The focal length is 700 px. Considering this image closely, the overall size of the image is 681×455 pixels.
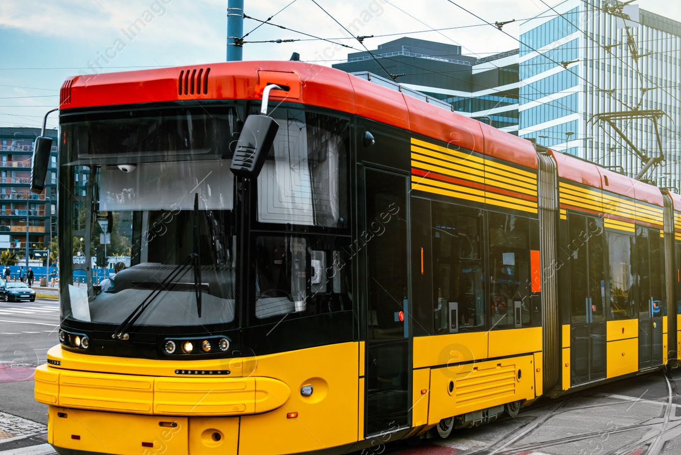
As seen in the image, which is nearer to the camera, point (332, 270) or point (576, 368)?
point (332, 270)

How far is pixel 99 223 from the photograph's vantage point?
5.43 m

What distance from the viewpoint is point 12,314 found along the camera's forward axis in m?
31.2

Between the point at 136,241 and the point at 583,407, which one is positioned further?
the point at 583,407

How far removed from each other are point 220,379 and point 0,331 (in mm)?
19978

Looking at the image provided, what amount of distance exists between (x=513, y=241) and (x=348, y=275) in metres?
3.22

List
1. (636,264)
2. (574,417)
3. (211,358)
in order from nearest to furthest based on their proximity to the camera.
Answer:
(211,358)
(574,417)
(636,264)

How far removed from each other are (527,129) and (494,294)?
72807mm

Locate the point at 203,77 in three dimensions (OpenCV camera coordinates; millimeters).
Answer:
(-1036, -1132, 5348)

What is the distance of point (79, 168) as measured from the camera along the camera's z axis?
18.2 feet

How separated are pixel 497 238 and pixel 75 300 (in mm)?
4594

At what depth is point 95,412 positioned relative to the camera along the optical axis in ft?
16.8

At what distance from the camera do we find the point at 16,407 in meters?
9.28

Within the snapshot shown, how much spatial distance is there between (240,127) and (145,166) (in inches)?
30.6

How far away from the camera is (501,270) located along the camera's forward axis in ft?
25.9

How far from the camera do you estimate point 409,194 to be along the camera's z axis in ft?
21.4

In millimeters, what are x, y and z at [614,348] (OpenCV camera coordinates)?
(4168, 1835, 10518)

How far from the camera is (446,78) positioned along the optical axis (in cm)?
7658

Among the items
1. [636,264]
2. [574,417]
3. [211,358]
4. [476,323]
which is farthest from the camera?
[636,264]

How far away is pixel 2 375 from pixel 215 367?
9146 millimetres

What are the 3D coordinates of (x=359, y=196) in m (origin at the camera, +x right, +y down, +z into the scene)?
(0.16, -0.26, 5.93)

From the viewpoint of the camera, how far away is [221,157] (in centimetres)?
521

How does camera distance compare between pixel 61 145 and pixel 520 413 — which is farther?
pixel 520 413
